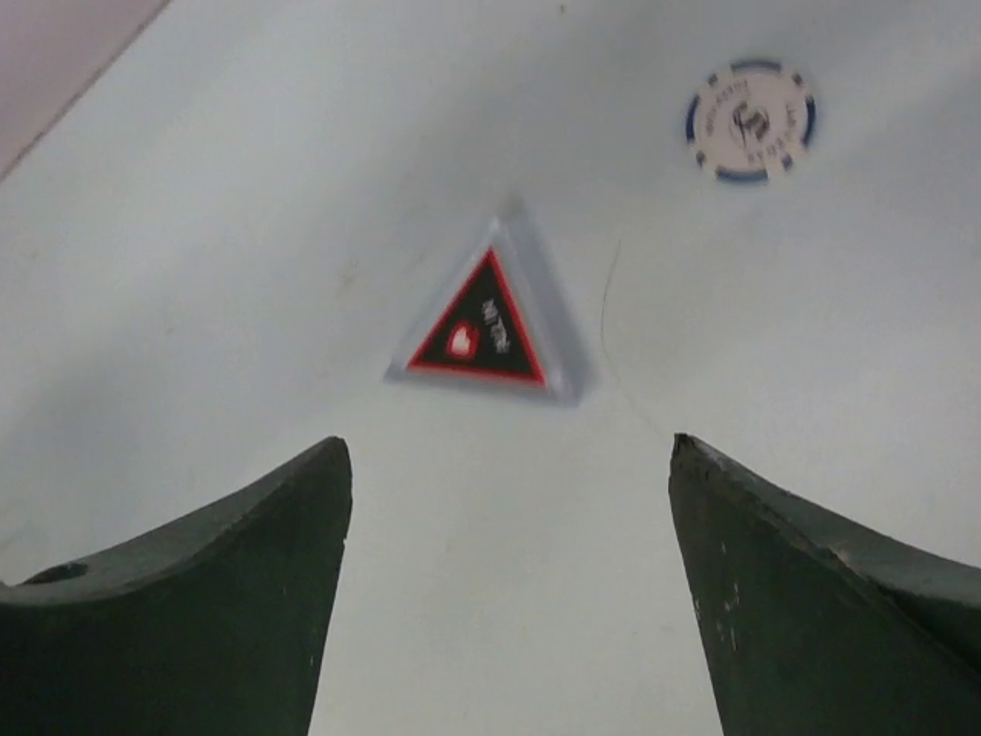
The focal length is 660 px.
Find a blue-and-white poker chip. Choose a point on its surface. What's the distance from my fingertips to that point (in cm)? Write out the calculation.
Where the fingertips would meet: at (509, 446), depth ≈ 14.9 cm
Blue-and-white poker chip: at (751, 115), depth ≈ 21.3 cm
Ahead = object depth - fingertip depth = 21.3 - 14.9 = 6.4 cm
Right of the fingertips ≈ 7.8 cm
Down from the fingertips ≈ -10.0 cm
Total distance = sqrt(ahead^2 + right^2 + down^2) = sqrt(6.4^2 + 7.8^2 + (-10.0)^2) = 14.2 cm
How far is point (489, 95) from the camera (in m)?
0.246
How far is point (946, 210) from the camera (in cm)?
19.4
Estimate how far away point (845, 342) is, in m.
0.201
